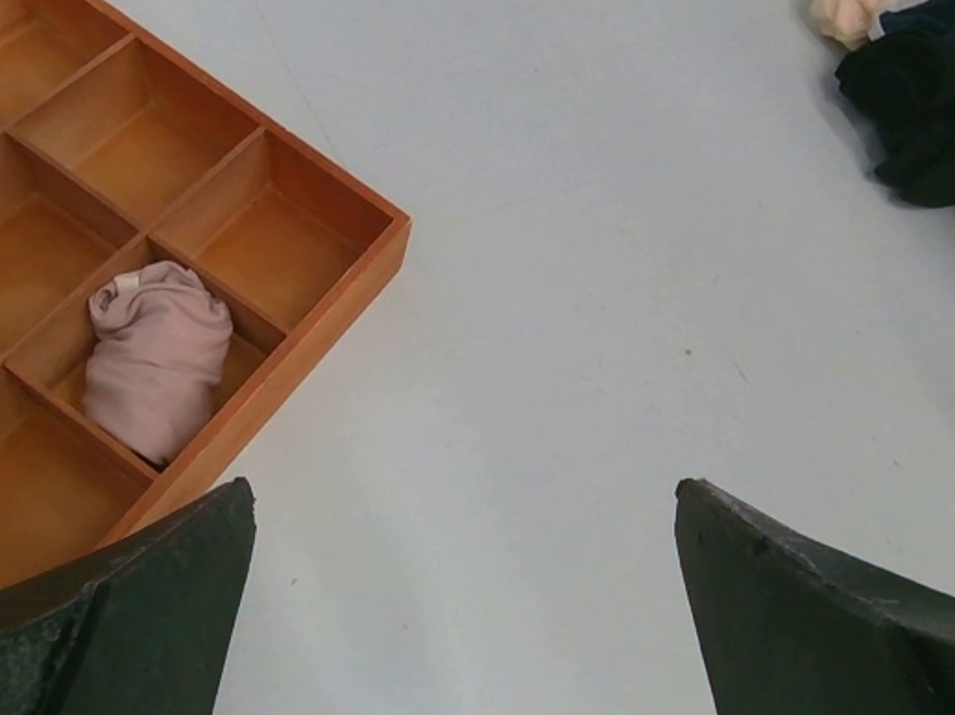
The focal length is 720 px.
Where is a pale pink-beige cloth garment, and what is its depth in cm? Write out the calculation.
Position in the image: (154, 370)
Opposite edges: (152, 462), (163, 261)
Apparent span = sqrt((163 - 152)^2 + (462 - 261)^2) = 201 px
Real span: about 9.4 cm
Distance = focal length * real span / apparent span = 720 * 9.4 / 201 = 33.7 cm
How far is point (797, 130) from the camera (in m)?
0.52
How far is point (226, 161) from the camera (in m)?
0.35
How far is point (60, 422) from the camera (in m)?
0.33
